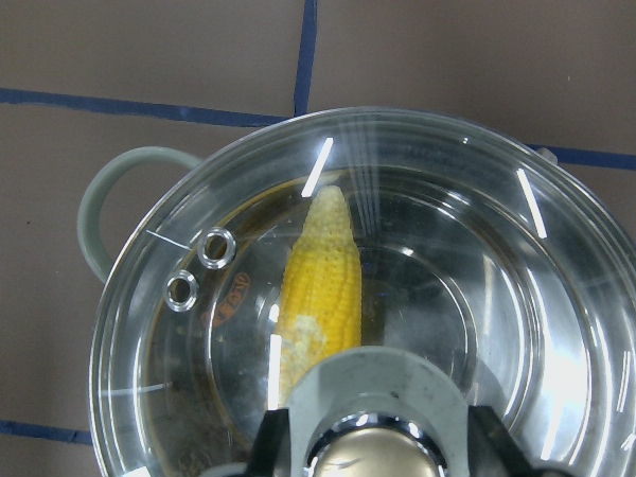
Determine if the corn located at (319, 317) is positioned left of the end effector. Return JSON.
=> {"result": true}
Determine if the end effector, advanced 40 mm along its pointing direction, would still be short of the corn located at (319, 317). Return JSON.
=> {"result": true}
